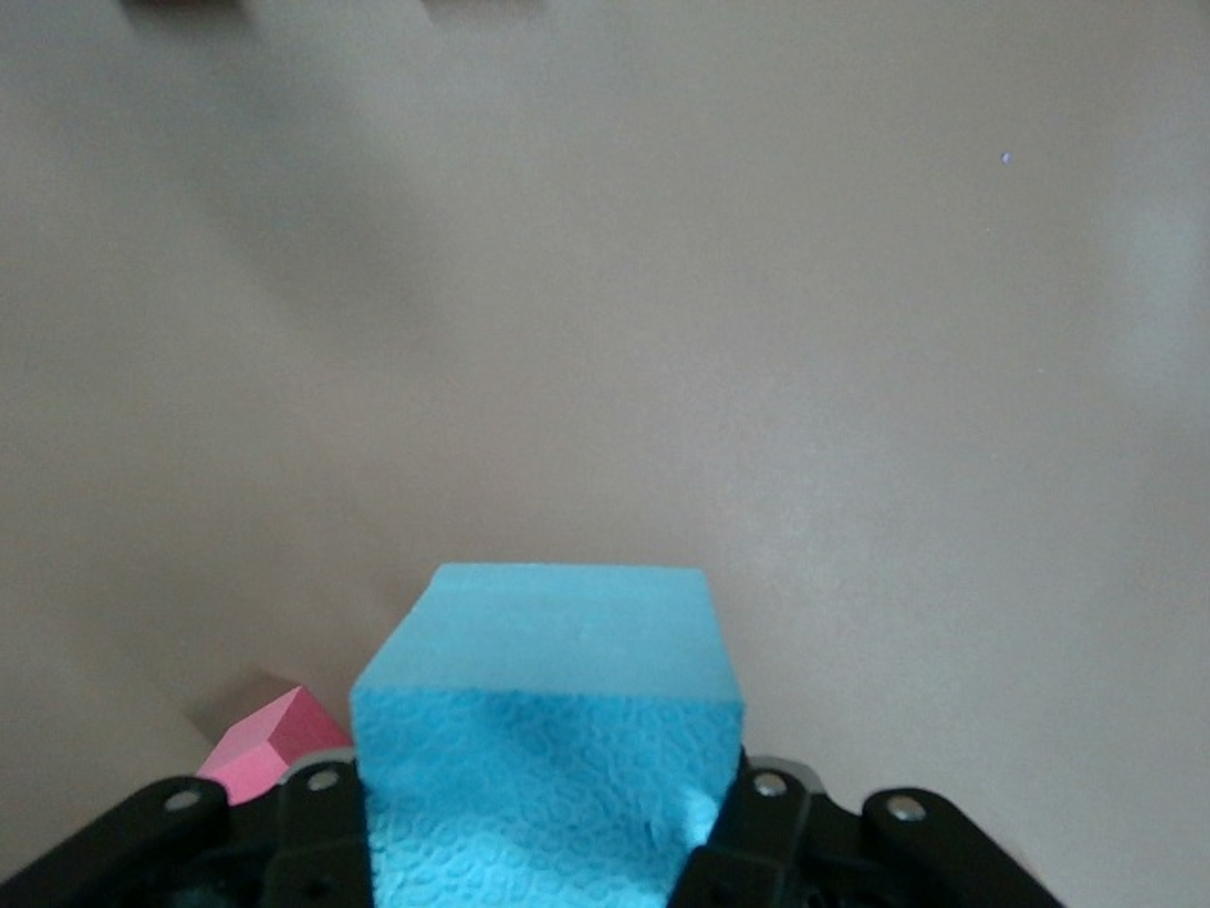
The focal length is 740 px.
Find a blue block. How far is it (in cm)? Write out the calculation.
Pixel: (549, 717)
Edges: (354, 735), (740, 735)
Size in pixels = 740 - 354 = 386 px
True size ≈ 5.6 cm
Depth = focal length * true size / size in pixels = 740 * 5.6 / 386 = 10.7 cm
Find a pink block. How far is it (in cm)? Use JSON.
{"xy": [288, 729], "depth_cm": 44.0}
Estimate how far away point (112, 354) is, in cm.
40.8
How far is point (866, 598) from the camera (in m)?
0.484
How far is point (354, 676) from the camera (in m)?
0.472
